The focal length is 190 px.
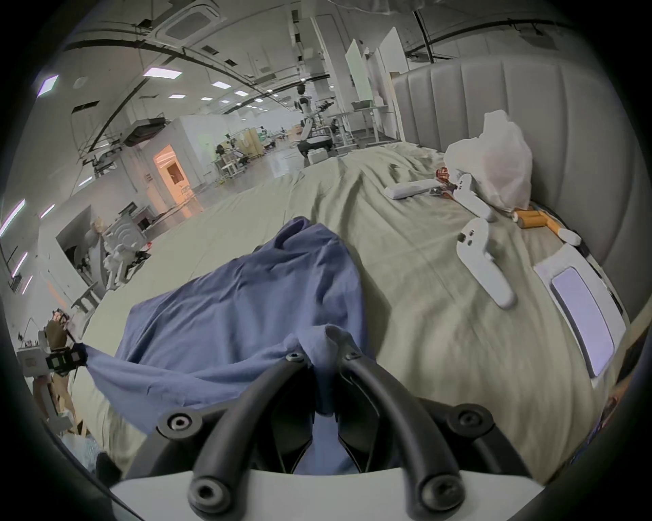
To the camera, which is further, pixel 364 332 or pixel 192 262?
pixel 192 262

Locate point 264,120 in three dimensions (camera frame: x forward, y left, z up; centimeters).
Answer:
(539.5, 216.0, 491.9)

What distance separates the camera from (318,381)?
82 millimetres

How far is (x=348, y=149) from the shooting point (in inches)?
127.03

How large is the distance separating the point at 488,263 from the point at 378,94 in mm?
3710

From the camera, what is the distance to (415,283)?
0.233m

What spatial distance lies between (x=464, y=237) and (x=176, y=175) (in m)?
8.082

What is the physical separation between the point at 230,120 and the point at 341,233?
788.5 cm

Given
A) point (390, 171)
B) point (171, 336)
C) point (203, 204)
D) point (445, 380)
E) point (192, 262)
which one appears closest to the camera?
point (445, 380)

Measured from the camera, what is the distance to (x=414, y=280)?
23.6 centimetres

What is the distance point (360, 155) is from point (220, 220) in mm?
638

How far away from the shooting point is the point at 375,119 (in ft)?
11.015

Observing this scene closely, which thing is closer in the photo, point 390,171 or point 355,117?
point 390,171

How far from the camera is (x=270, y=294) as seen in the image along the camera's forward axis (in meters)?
0.280

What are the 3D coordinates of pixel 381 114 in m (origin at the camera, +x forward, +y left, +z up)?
(2.999, -1.084, 2.897)

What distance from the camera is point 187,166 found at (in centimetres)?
500.8

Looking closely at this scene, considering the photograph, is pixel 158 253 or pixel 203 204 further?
pixel 203 204

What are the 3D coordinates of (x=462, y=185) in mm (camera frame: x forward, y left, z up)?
(321, -286, 160)

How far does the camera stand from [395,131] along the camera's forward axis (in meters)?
2.727

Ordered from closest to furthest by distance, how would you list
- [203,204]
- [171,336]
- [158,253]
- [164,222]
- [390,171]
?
[171,336] < [390,171] < [158,253] < [203,204] < [164,222]

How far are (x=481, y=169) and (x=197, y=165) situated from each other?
7.463 m

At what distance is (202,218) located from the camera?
2.621 feet

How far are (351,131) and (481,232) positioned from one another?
5263 mm
